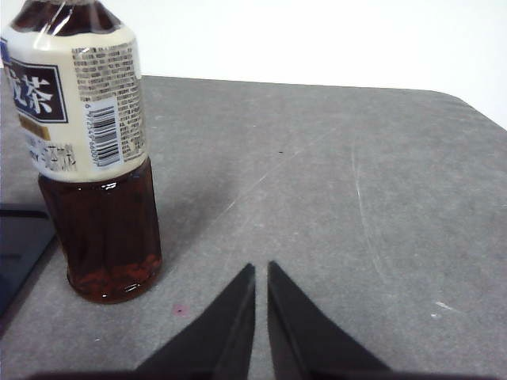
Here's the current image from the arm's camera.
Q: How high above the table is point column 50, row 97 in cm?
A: approximately 14.6 centimetres
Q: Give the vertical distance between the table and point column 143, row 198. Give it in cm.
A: approximately 7.5 centimetres
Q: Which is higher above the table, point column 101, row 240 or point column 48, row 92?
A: point column 48, row 92
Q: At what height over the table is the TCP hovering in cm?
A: approximately 11.8 centimetres
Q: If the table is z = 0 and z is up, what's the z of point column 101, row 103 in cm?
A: approximately 14.2 centimetres
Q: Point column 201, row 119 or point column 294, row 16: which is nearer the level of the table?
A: point column 201, row 119
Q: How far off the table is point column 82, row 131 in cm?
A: approximately 12.9 centimetres
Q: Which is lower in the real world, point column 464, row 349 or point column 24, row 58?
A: point column 464, row 349
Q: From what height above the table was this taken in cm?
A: approximately 21.0 centimetres
